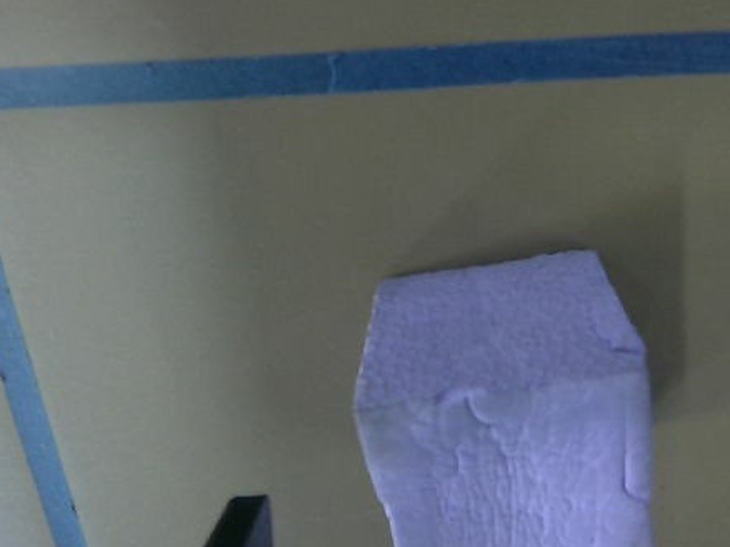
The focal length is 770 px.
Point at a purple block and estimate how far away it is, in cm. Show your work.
Pixel: (512, 439)
Opposite edges: (362, 452), (650, 424)
Size in the image = sqrt((650 - 362)**2 + (452 - 424)**2) = 289 px
Real size ~ 5.8 cm
Depth = focal length * real size / size in the image = 770 * 5.8 / 289 = 15.5 cm
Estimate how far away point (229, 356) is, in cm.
21.5
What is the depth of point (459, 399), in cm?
15.0
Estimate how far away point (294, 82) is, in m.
0.185
